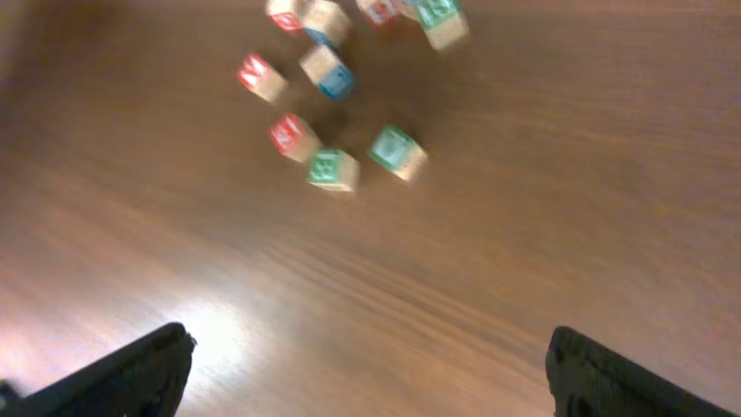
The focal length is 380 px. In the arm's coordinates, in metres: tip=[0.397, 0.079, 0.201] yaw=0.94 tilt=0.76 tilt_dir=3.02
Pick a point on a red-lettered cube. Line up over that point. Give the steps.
Red-lettered cube: pixel (296, 143)
Where the gripper would land: (487, 308)
Offset right in the image ≈ -0.157 m
Offset up in the image ≈ 0.148 m
Image right, in the arm's axes = (cos(yaw), sin(yaw)) = (cos(0.94), sin(0.94)) = (0.590, 0.808)
Image up, in the arm's axes = (-sin(yaw), cos(yaw)) = (-0.808, 0.590)
Move = offset right × image right + offset up × image up = -0.157 × (0.590, 0.808) + 0.148 × (-0.808, 0.590) = (-0.212, -0.040) m
Target = tip + move = (0.397, 0.079) + (-0.212, -0.040) = (0.185, 0.039) m
Distance to move = √((-0.212)² + (-0.040)²) = 0.216 m
Already lined up (within 0.02 m)? 0.216 ≥ 0.02, so no
